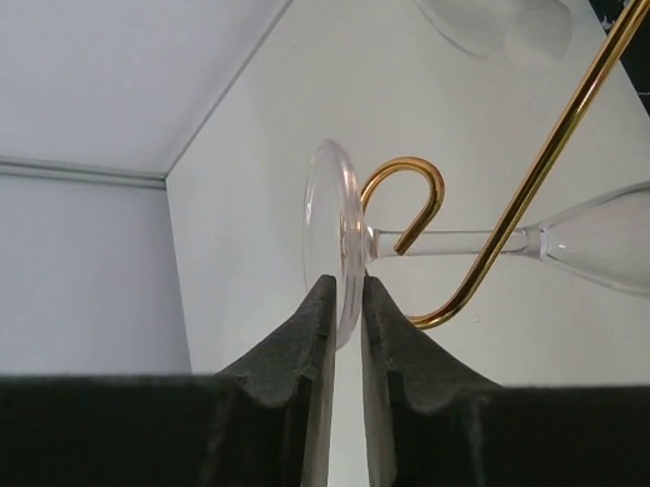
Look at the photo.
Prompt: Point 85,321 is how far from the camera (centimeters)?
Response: 94.4 cm

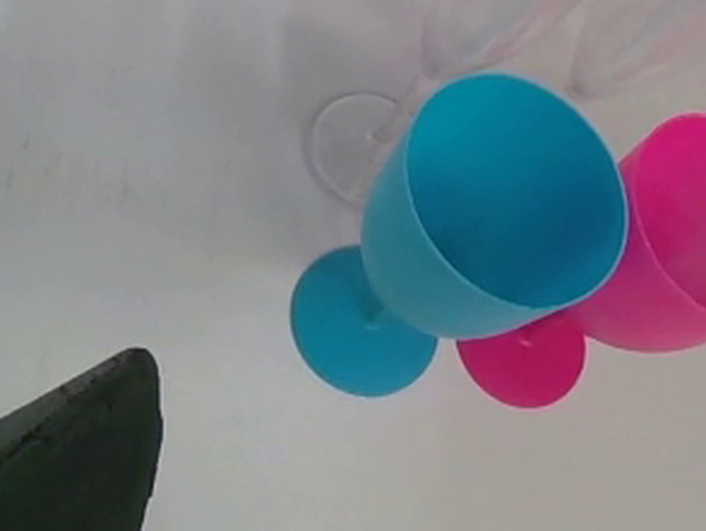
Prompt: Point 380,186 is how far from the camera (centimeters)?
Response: 31.8 cm

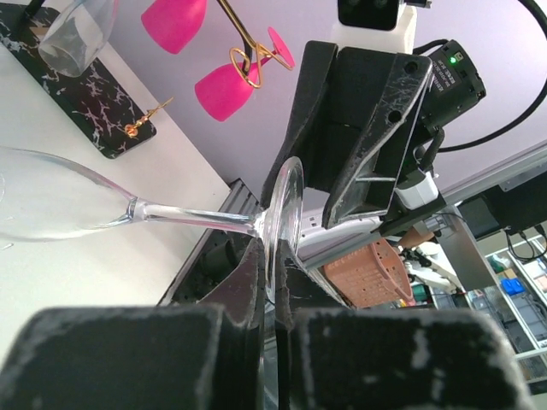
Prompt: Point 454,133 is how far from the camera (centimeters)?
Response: 68.8 cm

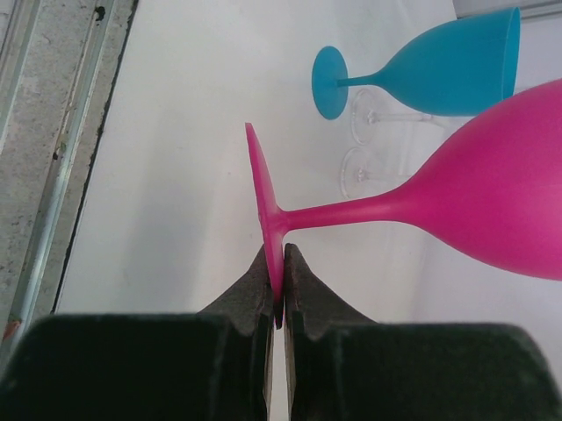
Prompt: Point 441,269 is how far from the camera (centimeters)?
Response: 75.3 cm

